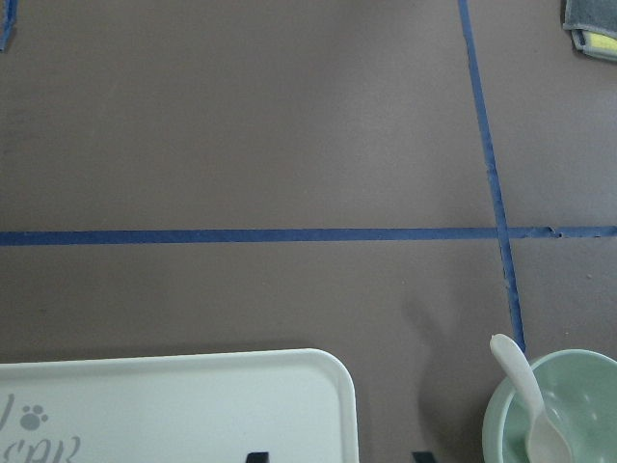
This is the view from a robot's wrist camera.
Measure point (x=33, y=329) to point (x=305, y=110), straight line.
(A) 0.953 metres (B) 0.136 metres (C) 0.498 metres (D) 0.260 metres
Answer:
D
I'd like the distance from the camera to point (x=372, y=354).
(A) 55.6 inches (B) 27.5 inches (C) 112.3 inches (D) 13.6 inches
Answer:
D
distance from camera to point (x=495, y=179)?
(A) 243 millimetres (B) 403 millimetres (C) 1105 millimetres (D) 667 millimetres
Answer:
B
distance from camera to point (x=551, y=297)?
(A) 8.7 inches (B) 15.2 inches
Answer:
B
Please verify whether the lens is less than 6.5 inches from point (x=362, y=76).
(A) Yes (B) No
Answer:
B
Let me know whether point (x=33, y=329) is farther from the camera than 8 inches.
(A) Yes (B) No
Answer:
A
